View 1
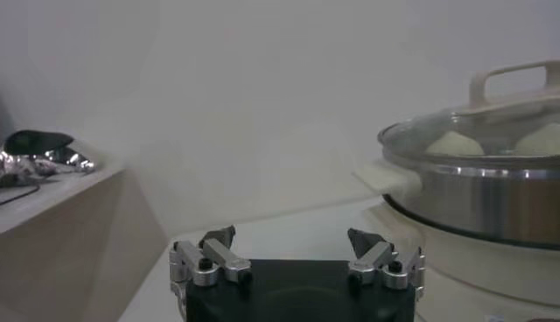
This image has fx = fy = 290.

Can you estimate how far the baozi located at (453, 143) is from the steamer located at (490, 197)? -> 6.7 in or so.
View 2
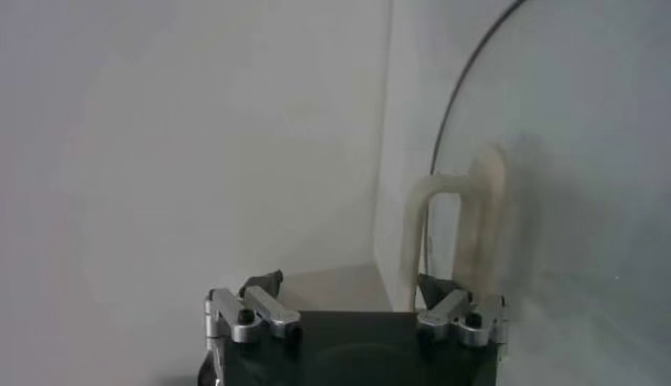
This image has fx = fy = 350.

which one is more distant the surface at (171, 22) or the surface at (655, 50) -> The surface at (171, 22), by depth.
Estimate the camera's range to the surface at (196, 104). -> It's roughly 21.1 in from the lens.
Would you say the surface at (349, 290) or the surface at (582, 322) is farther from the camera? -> the surface at (349, 290)
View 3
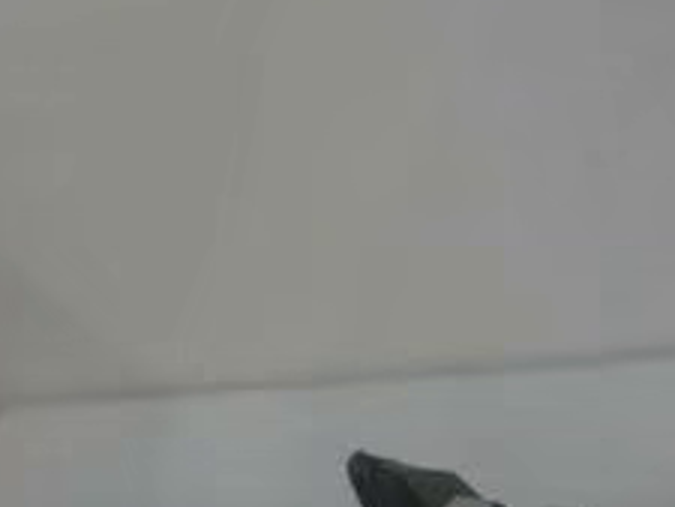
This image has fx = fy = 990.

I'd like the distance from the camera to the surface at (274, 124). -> 26.7 in from the camera.
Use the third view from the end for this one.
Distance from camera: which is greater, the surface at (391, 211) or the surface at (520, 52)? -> The surface at (520, 52) is more distant.
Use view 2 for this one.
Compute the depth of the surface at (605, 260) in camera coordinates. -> About 5.7 in from the camera.
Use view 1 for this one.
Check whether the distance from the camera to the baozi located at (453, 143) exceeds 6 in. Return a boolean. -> True
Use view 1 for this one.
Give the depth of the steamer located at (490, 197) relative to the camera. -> Estimated at 9.0 in.
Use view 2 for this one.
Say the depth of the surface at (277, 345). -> The camera is 5.7 in from the surface at (277, 345).
